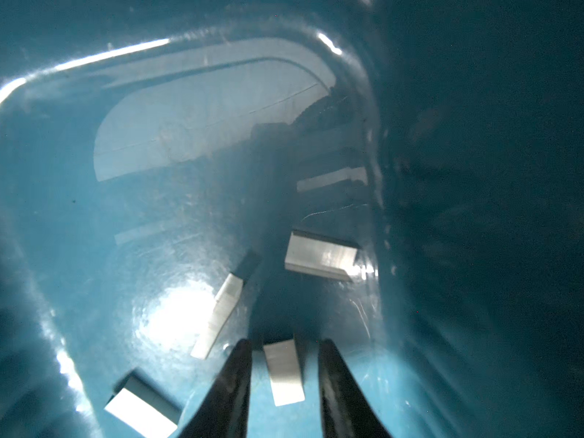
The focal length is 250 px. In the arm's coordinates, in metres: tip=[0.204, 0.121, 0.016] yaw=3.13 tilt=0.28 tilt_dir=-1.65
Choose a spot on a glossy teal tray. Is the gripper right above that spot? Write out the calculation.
Glossy teal tray: at (62, 227)
Where the gripper would land: (282, 345)
Offset right in the picture ≈ -0.078 m
Offset up in the picture ≈ 0.046 m
Picture right, in the arm's axes = (cos(yaw), sin(yaw)) = (cos(3.13), sin(3.13)) = (-1.000, 0.012)
Picture up, in the arm's axes = (-sin(yaw), cos(yaw)) = (-0.012, -1.000)
Move = offset right × picture right + offset up × picture up = -0.078 × (-1.000, 0.012) + 0.046 × (-0.012, -1.000) = (0.077, -0.047) m
New position = tip + move = (0.204, 0.121) + (0.077, -0.047) = (0.281, 0.074) m
Length of the move = √(0.077² + (-0.047)²) = 0.090 m
Lined up (within 0.02 m)? 0.090 ≥ 0.02, so no
